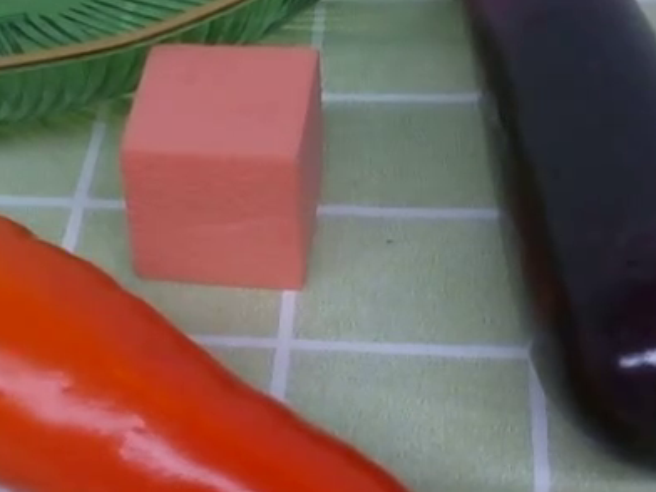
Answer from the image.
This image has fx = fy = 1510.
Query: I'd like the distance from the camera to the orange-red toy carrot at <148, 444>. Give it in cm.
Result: 24.2
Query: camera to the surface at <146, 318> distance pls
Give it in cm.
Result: 26.1
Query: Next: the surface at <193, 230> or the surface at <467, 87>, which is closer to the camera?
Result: surface at <193, 230>
